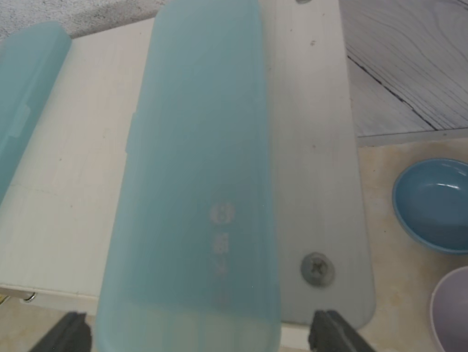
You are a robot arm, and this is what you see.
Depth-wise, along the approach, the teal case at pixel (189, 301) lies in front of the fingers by 15 millimetres.
